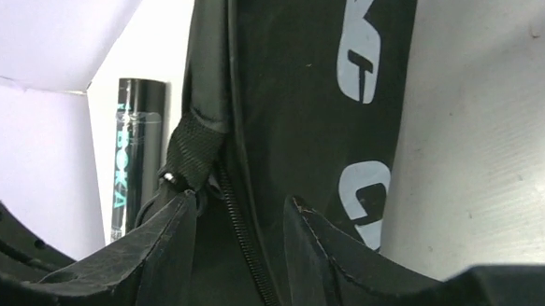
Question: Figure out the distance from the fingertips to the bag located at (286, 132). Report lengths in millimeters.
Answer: 62mm

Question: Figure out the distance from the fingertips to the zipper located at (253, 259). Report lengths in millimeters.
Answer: 49mm

